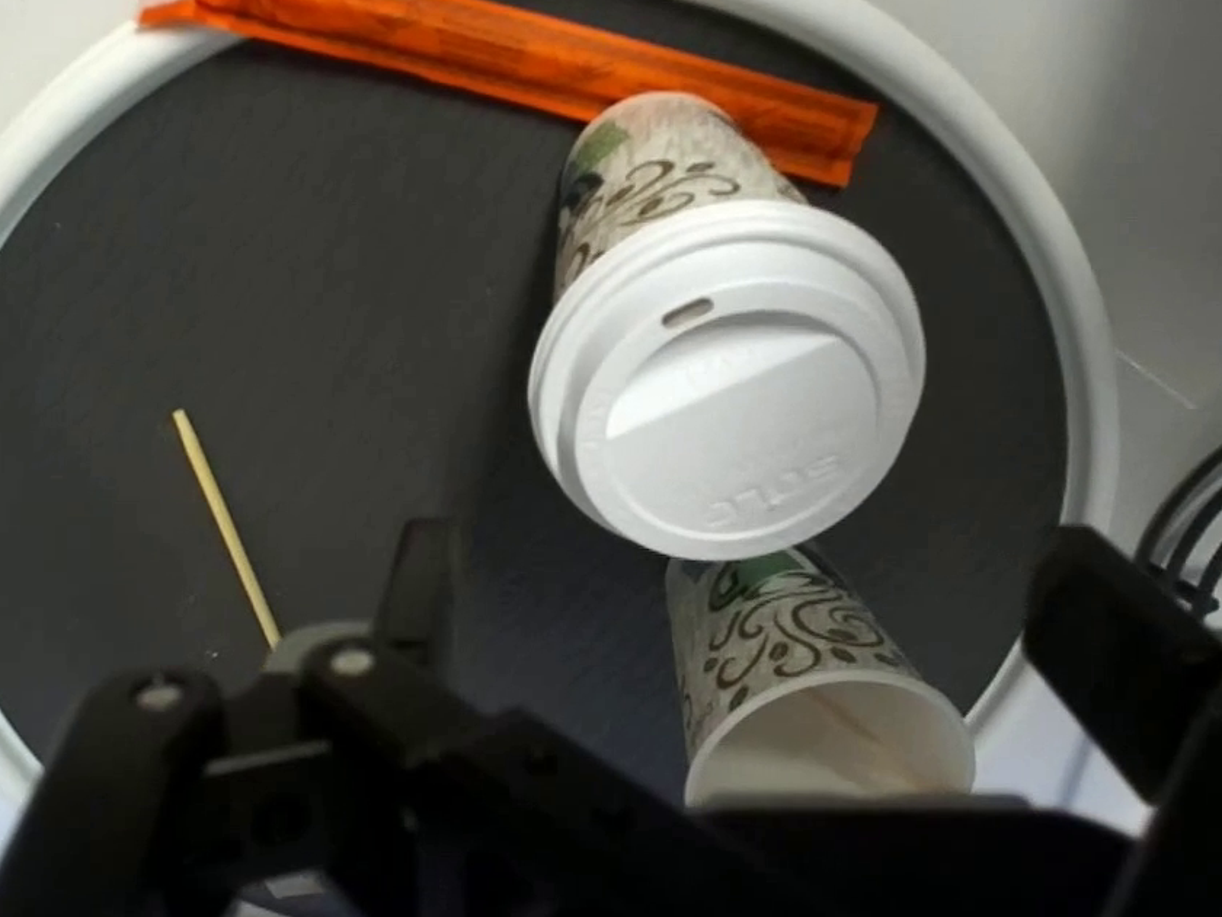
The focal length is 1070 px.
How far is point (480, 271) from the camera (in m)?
0.351
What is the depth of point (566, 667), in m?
0.434
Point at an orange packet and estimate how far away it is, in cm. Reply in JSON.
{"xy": [490, 53], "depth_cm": 30.6}
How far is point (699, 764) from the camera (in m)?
0.310
